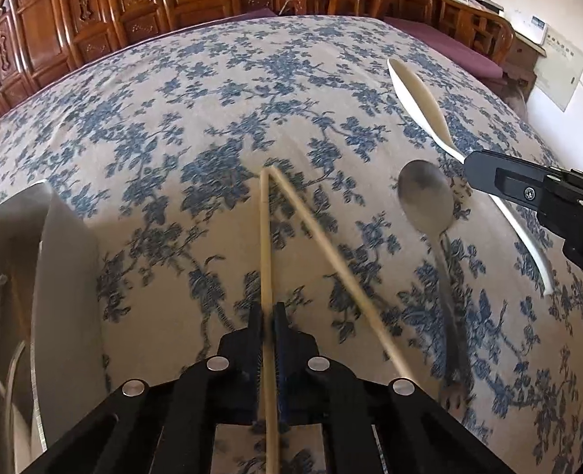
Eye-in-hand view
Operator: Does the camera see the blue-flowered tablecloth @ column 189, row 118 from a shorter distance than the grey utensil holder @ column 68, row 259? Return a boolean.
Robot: false
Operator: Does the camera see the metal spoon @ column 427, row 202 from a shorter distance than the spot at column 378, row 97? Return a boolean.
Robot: true
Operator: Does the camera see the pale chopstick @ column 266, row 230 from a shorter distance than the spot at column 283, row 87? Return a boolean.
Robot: true
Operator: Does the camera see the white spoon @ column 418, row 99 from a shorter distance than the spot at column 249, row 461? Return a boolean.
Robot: false
